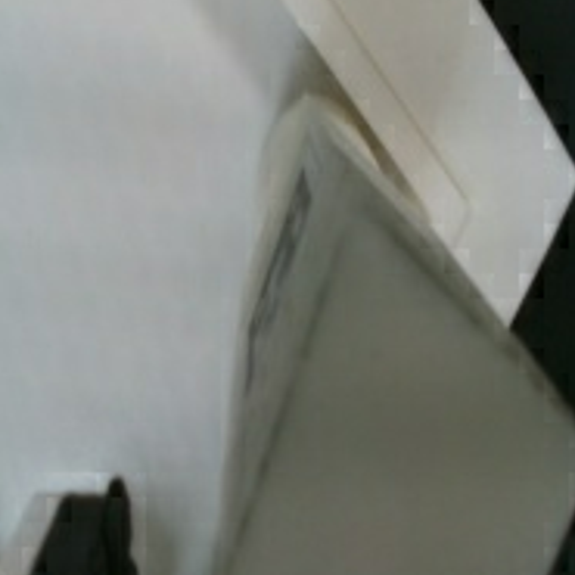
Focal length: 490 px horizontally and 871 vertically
Need the farther of the spot at pixel x=355, y=69 and the spot at pixel x=243, y=203 from the camera. The spot at pixel x=243, y=203.
How far from the camera would you say the spot at pixel x=536, y=91 is (cm)? 14.1 cm.
If I'm looking through this camera, how far away is the spot at pixel x=200, y=107 (cm)? 13.2 cm.
Can you tell me whether the spot at pixel x=309, y=446 or the spot at pixel x=203, y=271 is closer to the camera? The spot at pixel x=309, y=446.
If I'm looking through this camera, how far away is the spot at pixel x=107, y=293 (cm)? 14.1 cm.
